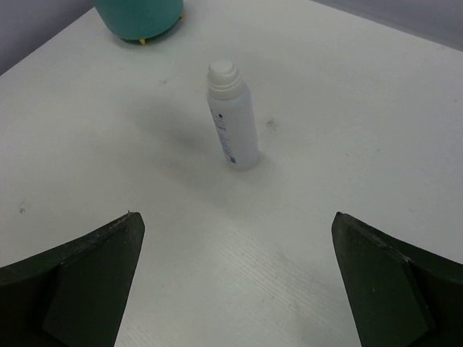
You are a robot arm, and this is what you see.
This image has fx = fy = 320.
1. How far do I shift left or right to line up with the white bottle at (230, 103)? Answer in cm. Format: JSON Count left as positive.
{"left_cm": 0.6}
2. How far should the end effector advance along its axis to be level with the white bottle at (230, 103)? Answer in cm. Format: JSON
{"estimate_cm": 16.4}
